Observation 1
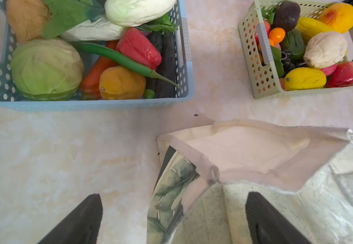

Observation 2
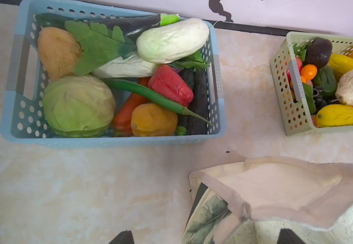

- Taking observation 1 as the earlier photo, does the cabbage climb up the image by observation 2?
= no
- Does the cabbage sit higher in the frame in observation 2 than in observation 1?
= no
